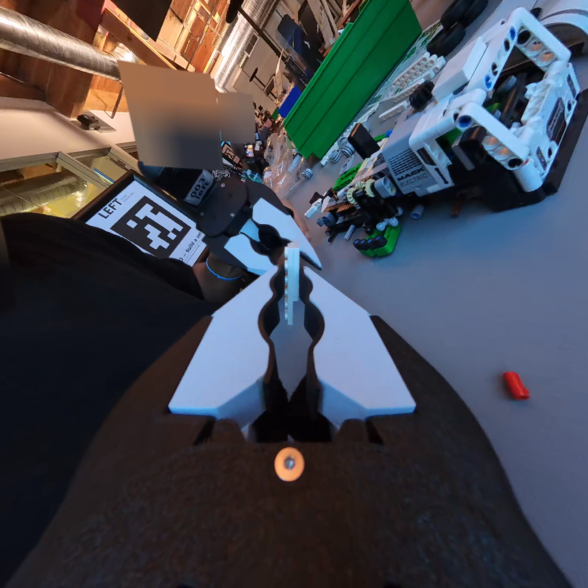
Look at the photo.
Seen from the camera, the point at (454, 107) lies at a depth of 11.8 centimetres.
From where the picture was taken, the point at (81, 224) is about 36.3 centimetres away.
Measured in 3D, the distance from the point at (454, 107) to the point at (344, 208) is 15.0 centimetres.
The 3D distance between the point at (215, 331) and the point at (81, 224) comes to 41.3 centimetres.
The camera sees the point at (215, 331) at a depth of 8.8 centimetres.
Looking at the point at (140, 355) and the point at (27, 492), the one further back is the point at (140, 355).
